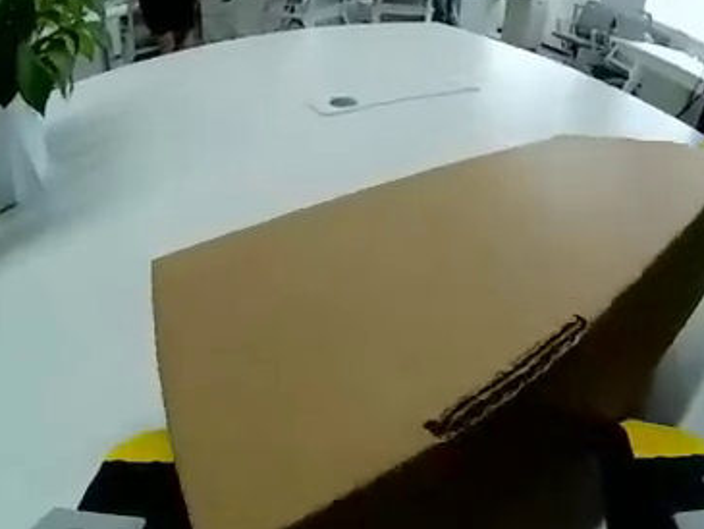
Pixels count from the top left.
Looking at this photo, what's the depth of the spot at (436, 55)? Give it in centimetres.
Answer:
79.8
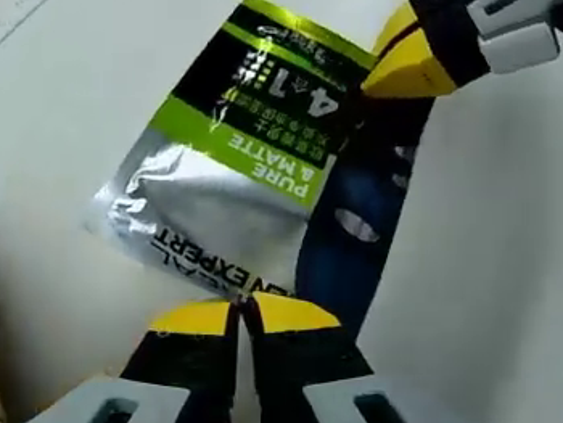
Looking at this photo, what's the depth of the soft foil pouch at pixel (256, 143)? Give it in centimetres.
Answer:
14.8
